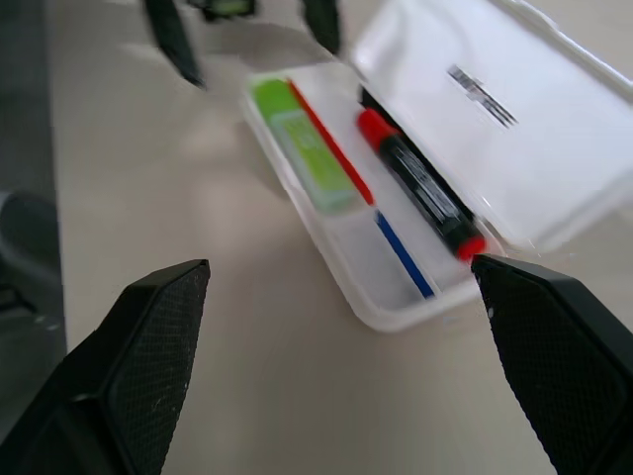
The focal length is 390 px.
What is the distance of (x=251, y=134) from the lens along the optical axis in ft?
0.867

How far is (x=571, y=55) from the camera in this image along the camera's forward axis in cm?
19.4

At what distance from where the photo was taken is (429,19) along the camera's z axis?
24.6cm

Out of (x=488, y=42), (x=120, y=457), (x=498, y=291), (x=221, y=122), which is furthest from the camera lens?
(x=221, y=122)

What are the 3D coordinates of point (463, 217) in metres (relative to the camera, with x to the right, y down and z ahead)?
(0.082, -0.011, 0.208)

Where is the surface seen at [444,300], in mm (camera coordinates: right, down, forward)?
(66, 31, 192)

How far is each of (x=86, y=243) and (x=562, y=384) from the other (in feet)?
0.722

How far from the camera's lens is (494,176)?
215mm

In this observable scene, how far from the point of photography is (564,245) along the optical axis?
22.2 cm

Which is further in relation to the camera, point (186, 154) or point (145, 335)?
point (186, 154)

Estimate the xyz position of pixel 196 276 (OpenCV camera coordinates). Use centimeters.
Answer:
(-2.7, 0.9, 9.2)

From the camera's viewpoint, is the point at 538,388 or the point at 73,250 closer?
the point at 538,388

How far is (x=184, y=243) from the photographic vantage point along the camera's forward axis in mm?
213

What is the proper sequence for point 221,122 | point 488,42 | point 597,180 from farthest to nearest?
point 221,122 > point 488,42 > point 597,180

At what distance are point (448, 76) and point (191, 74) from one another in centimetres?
15.1

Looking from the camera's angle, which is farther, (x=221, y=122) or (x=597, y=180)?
(x=221, y=122)

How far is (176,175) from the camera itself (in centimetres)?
24.1

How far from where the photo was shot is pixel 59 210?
0.222 m

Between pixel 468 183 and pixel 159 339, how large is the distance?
7.96 inches

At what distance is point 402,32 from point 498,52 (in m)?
0.069

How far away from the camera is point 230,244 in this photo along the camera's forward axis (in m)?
0.214

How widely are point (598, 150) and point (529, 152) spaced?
30 millimetres
